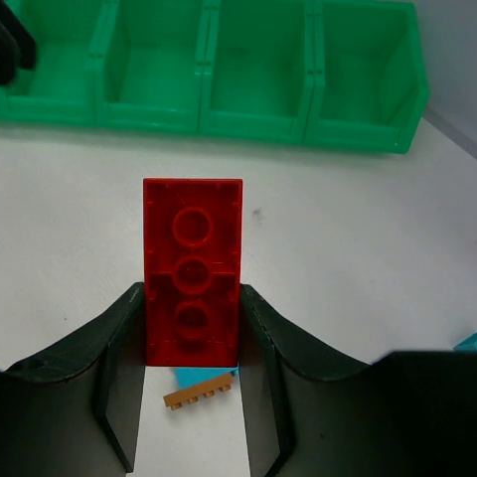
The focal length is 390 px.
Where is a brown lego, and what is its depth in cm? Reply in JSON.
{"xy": [220, 383], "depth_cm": 34.8}
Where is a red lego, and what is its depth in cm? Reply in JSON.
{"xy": [191, 214], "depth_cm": 12.7}
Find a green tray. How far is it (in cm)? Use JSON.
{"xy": [209, 83], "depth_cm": 42.2}
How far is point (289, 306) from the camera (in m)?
0.403
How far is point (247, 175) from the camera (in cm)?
46.3
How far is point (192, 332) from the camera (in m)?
0.132
